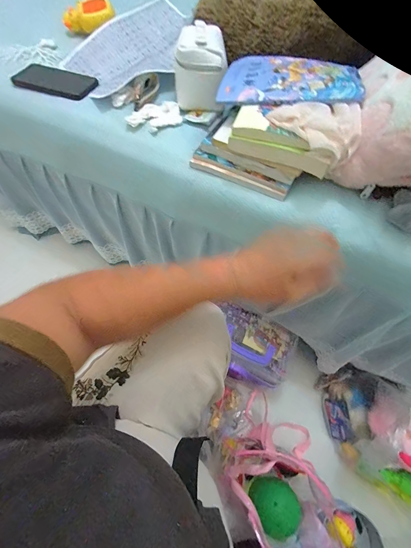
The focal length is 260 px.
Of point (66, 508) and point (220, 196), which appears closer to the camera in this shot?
point (66, 508)

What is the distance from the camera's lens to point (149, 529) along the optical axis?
24.3 cm

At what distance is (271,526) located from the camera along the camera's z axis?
0.508 metres

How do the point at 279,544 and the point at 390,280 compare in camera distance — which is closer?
the point at 390,280

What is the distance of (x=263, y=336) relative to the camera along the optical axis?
660 millimetres

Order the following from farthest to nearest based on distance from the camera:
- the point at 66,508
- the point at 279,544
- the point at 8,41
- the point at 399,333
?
the point at 8,41, the point at 279,544, the point at 399,333, the point at 66,508

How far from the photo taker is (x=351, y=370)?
0.688 meters

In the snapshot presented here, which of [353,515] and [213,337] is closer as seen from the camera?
[213,337]

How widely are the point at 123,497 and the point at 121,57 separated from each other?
0.776 metres

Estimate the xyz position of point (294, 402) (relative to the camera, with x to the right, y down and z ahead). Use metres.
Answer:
(0.259, 0.375, 0.757)

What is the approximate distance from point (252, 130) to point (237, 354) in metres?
0.495

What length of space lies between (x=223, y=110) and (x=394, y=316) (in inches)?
19.29

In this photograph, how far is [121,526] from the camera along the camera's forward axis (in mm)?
237

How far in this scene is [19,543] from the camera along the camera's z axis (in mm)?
196

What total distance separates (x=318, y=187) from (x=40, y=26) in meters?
1.368

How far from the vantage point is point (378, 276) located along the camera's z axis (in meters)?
0.411

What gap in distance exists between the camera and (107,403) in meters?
0.352

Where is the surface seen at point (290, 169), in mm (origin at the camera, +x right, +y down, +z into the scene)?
(127, -156, 390)

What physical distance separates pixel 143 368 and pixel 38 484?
0.514 ft

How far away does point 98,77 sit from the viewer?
0.568 metres

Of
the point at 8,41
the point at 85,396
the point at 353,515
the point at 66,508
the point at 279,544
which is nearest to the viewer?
the point at 66,508

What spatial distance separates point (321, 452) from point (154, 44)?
107.9cm

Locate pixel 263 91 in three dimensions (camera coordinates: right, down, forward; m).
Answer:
(0.087, -0.275, 0.392)
